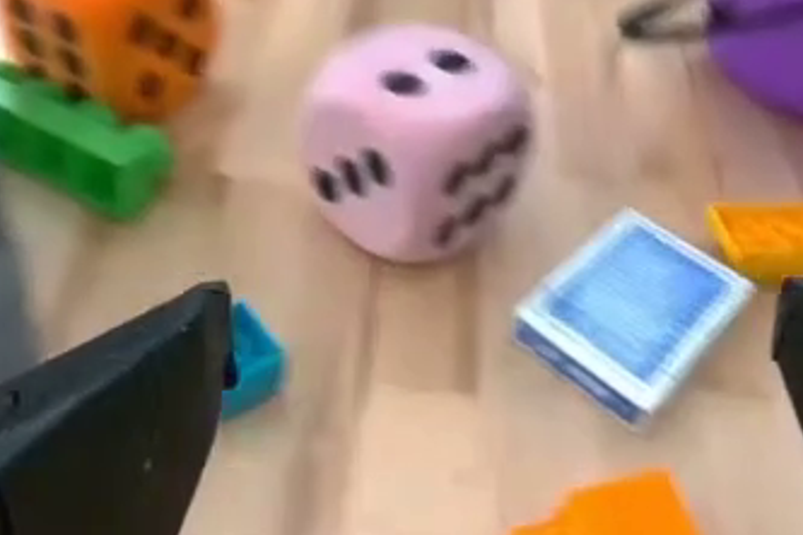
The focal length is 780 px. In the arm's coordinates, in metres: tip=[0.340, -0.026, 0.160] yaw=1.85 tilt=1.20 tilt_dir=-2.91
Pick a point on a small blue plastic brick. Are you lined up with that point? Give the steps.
Small blue plastic brick: at (254, 345)
Where the gripper would land if lowered vertically: below the picture
Gap right in the picture ≈ -0.063 m
Gap up in the picture ≈ 0.107 m
Picture right, in the arm's axes = (cos(yaw), sin(yaw)) = (cos(1.85), sin(1.85)) = (-0.276, 0.961)
Picture up, in the arm's axes = (-sin(yaw), cos(yaw)) = (-0.961, -0.276)
Move = gap right × picture right + gap up × picture up = -0.063 × (-0.276, 0.961) + 0.107 × (-0.961, -0.276) = (-0.085, -0.090) m
New position = tip + move = (0.340, -0.026) + (-0.085, -0.090) = (0.255, -0.116) m
Distance to move = √((-0.085)² + (-0.090)²) = 0.124 m
Lined up (within 0.02 m)? 0.124 ≥ 0.02, so no
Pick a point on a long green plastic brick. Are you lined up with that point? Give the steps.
Long green plastic brick: at (3, 112)
Where the gripper would land if lowered vertically: below the picture
Gap right in the picture ≈ -0.197 m
Gap up in the picture ≈ 0.217 m
Picture right, in the arm's axes = (cos(yaw), sin(yaw)) = (cos(1.85), sin(1.85)) = (-0.276, 0.961)
Picture up, in the arm's axes = (-sin(yaw), cos(yaw)) = (-0.961, -0.276)
Move = gap right × picture right + gap up × picture up = -0.197 × (-0.276, 0.961) + 0.217 × (-0.961, -0.276) = (-0.154, -0.249) m
New position = tip + move = (0.340, -0.026) + (-0.154, -0.249) = (0.186, -0.275) m
Distance to move = √((-0.154)² + (-0.249)²) = 0.293 m
Lined up (within 0.02 m)? 0.293 ≥ 0.02, so no
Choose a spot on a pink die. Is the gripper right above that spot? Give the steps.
Pink die: at (415, 97)
Where the gripper would land if lowered vertically: below the picture
Gap right in the picture ≈ -0.011 m
Gap up in the picture ≈ 0.188 m
Picture right, in the arm's axes = (cos(yaw), sin(yaw)) = (cos(1.85), sin(1.85)) = (-0.276, 0.961)
Picture up, in the arm's axes = (-sin(yaw), cos(yaw)) = (-0.961, -0.276)
Move = gap right × picture right + gap up × picture up = -0.011 × (-0.276, 0.961) + 0.188 × (-0.961, -0.276) = (-0.178, -0.062) m
New position = tip + move = (0.340, -0.026) + (-0.178, -0.062) = (0.162, -0.088) m
Distance to move = √((-0.178)² + (-0.062)²) = 0.188 m
Lined up (within 0.02 m)? 0.188 ≥ 0.02, so no
